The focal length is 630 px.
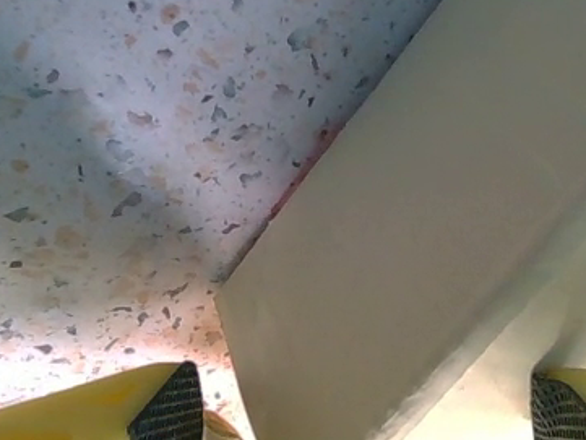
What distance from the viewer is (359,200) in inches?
3.51

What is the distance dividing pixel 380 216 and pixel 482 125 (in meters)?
0.02

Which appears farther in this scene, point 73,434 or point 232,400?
point 232,400

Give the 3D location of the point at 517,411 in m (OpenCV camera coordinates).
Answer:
(0.033, 0.028, 0.092)

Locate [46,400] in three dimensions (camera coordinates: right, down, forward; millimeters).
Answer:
(-29, 21, 81)

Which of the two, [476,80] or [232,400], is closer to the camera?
[476,80]

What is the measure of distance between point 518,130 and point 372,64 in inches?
1.15

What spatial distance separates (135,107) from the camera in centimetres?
8.4

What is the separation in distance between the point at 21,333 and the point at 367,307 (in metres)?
0.05

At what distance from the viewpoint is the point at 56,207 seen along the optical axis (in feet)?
0.29

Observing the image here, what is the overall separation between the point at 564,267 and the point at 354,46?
43 mm

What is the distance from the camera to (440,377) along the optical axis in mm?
74

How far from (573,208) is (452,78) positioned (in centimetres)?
2.6

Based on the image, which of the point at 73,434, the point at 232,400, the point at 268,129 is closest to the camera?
the point at 73,434

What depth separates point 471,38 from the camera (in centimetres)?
8.1

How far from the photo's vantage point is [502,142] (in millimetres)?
72

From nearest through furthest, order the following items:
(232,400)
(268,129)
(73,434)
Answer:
(73,434) → (268,129) → (232,400)

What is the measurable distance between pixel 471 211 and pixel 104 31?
49mm

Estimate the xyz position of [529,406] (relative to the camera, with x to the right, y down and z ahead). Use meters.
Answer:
(0.035, 0.028, 0.093)

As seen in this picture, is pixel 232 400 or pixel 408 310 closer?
pixel 408 310

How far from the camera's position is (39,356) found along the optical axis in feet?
0.35

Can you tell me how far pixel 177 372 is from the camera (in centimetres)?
8.8

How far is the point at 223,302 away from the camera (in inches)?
4.26
